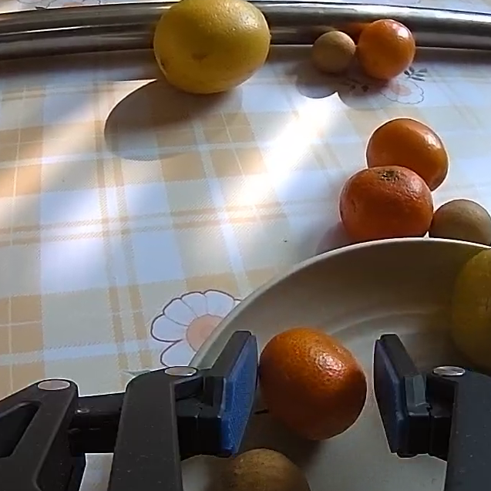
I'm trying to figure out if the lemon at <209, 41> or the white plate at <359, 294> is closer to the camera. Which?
The white plate is nearer.
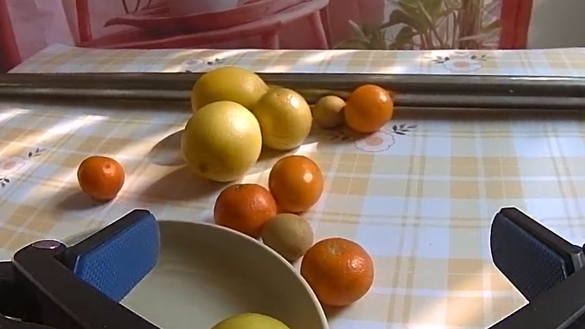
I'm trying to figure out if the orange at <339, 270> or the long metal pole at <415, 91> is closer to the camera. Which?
The orange is nearer.
